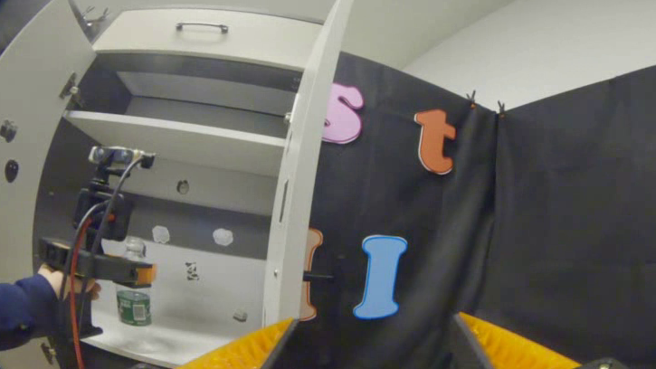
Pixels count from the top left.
**I'd like to know how much farther pixel (449, 52) is than pixel (394, 350) from where the camera is. I need it in m.**
approximately 0.882 meters

**What's the as-the-crow-flies distance from pixel (291, 102) to pixel (449, 52) (m)?**
approximately 1.597 meters

**What's the z-distance of pixel (291, 102) from the camera (m)?**
approximately 0.627 meters

**Tell me the distance from the viewpoint to pixel (581, 95). I need it in m.**
approximately 0.694 meters

**How far away from the viewer does pixel (219, 298) sit (m)?**
approximately 0.629 meters

